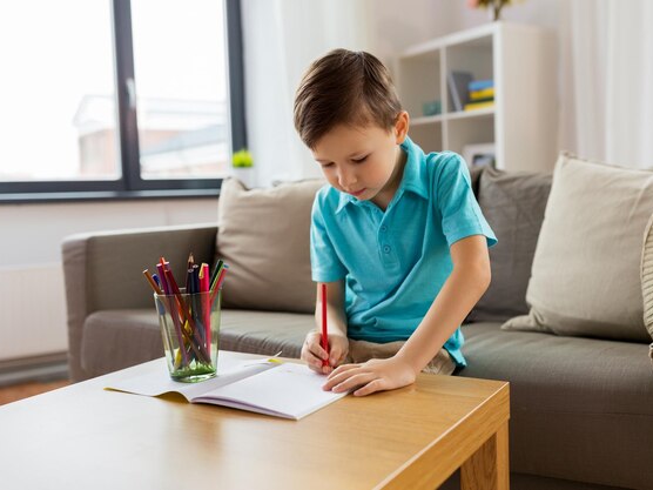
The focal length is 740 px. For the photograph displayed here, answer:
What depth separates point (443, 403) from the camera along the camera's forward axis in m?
0.94

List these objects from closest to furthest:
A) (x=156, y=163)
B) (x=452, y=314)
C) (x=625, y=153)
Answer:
(x=452, y=314), (x=625, y=153), (x=156, y=163)

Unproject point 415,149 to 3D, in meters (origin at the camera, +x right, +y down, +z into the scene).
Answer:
(0.16, -0.17, 1.33)

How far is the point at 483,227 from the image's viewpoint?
120 centimetres

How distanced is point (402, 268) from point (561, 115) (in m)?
2.33

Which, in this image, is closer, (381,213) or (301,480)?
(301,480)

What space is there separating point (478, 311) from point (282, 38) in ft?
6.51

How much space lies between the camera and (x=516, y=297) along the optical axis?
1858mm

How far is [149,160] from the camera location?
3594 millimetres

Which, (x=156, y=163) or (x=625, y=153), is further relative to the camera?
(x=156, y=163)

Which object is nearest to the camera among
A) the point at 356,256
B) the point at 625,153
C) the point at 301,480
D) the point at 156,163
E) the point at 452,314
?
the point at 301,480

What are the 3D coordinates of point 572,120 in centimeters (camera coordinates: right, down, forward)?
(112, -56, 332)

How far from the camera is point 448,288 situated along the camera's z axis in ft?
3.80

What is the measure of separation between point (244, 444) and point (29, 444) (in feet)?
0.86

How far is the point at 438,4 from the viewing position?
13.3ft

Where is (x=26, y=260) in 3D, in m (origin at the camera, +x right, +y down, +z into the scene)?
(-1.21, 0.06, 3.00)

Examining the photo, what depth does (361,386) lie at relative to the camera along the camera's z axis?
100cm

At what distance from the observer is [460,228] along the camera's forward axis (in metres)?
1.19

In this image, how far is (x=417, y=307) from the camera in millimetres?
1327

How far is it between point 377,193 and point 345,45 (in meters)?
2.36

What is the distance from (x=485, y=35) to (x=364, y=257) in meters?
2.27

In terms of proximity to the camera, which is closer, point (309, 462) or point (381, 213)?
point (309, 462)

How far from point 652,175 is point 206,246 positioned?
1352 mm
